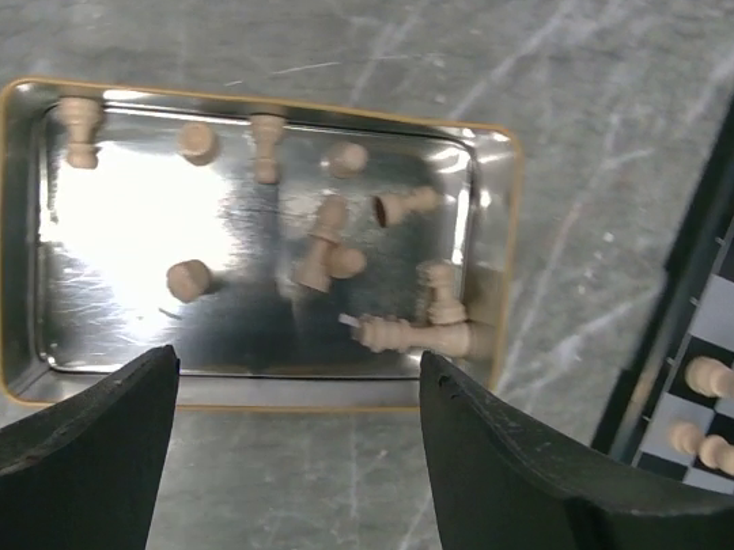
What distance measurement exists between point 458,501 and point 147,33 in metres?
0.225

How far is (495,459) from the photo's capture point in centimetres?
8.5

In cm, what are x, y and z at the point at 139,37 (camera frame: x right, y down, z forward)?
(-9.6, -10.0, 24.2)

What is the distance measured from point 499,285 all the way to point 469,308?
24mm

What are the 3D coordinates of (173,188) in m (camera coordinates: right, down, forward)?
(-0.084, -0.037, 0.249)

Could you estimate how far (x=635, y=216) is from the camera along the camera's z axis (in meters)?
0.307

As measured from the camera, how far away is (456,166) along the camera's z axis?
27.7 centimetres

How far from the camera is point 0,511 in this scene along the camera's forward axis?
0.207 ft

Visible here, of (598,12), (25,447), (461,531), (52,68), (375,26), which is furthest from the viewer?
(598,12)

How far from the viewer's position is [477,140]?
268mm

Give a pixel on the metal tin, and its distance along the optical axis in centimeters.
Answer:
(117, 258), 24.6 centimeters

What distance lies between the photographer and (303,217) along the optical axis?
26.4 cm

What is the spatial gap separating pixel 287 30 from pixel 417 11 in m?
0.060

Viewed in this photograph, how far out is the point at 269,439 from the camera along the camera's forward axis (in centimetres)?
27.2

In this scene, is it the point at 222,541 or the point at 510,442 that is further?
the point at 222,541

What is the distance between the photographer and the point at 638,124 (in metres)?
0.302

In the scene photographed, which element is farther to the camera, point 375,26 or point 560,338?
point 560,338

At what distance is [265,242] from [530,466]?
199 millimetres
